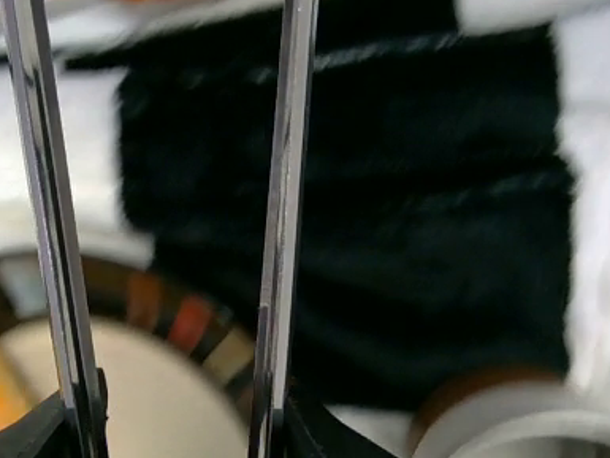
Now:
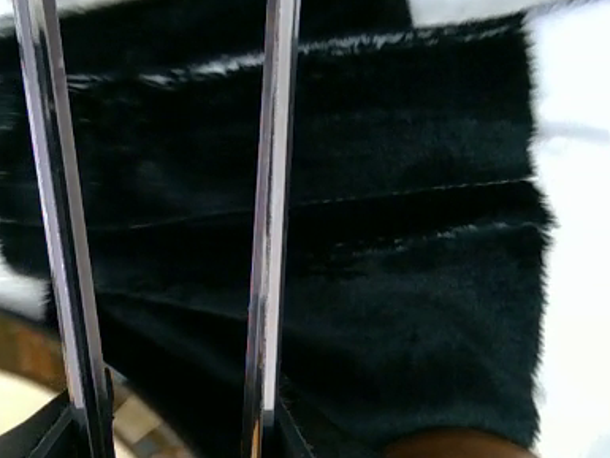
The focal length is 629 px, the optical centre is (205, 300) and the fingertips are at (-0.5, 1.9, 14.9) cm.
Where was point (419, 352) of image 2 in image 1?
[469, 297]
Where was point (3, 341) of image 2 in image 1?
[115, 293]
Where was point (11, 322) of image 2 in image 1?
[124, 275]
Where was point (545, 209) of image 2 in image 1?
[571, 172]
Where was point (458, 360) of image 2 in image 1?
[502, 303]
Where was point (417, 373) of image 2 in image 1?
[467, 315]
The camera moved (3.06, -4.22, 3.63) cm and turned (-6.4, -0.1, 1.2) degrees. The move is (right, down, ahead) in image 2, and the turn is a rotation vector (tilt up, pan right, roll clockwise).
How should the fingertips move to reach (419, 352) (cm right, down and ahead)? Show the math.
Same point in image 1: (469, 297)
Lens distortion: small
With the camera's turn undone = (469, 297) rotated by (6.4, 0.1, -1.2) degrees = (471, 221)
Shift in y = 221 - 352 = -131 px
Pixels from centre = 221 - 300 = -79 px
Depth = (focal length * move down - pixels from centre * move ahead) / shift = (629 * (-4.22) - (-79) * 3.63) / (-131) = (-2654.38 - (-286.77)) / (-131) = -2367.61 / (-131) = 18.1 cm
Right of the camera = (x - centre x) * depth / focal length = (419 - 205) * 18.1 / 629 = 6.2 cm
Down from the camera = (y - centre y) * depth / focal length = (352 - 300) * 18.1 / 629 = 1.5 cm
Offset = (right, down, depth) - fingertips = (6.2, 1.5, 18.1) - (-0.5, 1.9, 14.9) = (6.7, -0.4, 3.2) cm
Between the fingers? no
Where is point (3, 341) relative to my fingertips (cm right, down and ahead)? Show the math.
Same point in image 1: (115, 293)
Lens distortion: small
With the camera's turn undone = (115, 293) rotated by (6.4, 0.1, -1.2) degrees = (115, 224)
Shift in y = 224 - 341 = -117 px
Pixels from centre = 224 - 300 = -76 px
Depth = (focal length * move down - pixels from centre * move ahead) / shift = (629 * (-4.22) - (-76) * 3.63) / (-117) = (-2654.38 - (-275.88)) / (-117) = -2378.5 / (-117) = 20.3 cm
Right of the camera = (x - centre x) * depth / focal length = (3 - 205) * 20.3 / 629 = -6.5 cm
Down from the camera = (y - centre y) * depth / focal length = (341 - 300) * 20.3 / 629 = 1.3 cm
Offset = (right, down, depth) - fingertips = (-6.5, 1.3, 20.3) - (-0.5, 1.9, 14.9) = (-6.0, -0.6, 5.4) cm
Between the fingers? no
